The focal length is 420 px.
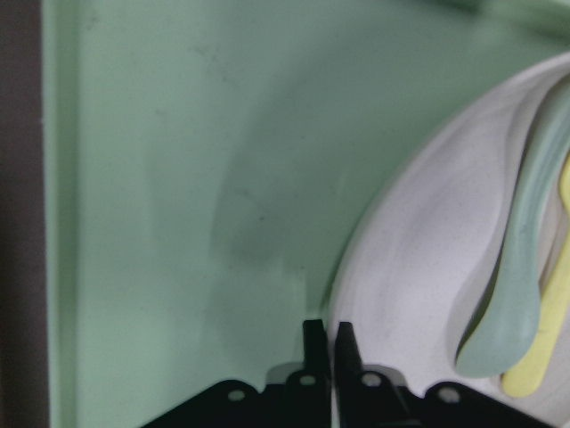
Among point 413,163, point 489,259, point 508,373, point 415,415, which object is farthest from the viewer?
point 508,373

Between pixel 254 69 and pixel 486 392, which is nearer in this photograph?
pixel 254 69

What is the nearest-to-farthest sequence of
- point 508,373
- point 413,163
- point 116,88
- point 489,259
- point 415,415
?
1. point 415,415
2. point 116,88
3. point 413,163
4. point 489,259
5. point 508,373

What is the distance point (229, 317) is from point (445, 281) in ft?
0.31

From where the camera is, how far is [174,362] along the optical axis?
175 mm

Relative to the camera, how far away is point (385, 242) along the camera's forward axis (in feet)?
0.56

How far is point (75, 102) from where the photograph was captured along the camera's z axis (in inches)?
5.06

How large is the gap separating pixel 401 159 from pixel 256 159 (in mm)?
64

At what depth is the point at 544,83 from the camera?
15.5 cm

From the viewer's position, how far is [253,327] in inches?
7.23

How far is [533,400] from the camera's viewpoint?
22.7 centimetres

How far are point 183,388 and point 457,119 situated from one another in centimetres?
15.8

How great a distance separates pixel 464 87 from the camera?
0.18 m

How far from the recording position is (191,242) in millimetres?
159

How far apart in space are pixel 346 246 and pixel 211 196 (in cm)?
6.5

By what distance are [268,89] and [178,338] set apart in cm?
10.6

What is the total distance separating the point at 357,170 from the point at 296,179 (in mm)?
27

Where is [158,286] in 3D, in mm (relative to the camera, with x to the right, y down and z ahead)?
(-52, 28, 161)

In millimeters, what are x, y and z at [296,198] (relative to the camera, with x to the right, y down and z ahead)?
(1, -6, 167)

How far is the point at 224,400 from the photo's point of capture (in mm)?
100

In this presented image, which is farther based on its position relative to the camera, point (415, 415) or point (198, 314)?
point (198, 314)

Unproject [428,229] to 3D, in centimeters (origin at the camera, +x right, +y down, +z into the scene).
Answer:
(5.6, 0.6, 17.2)

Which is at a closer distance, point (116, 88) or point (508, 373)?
point (116, 88)
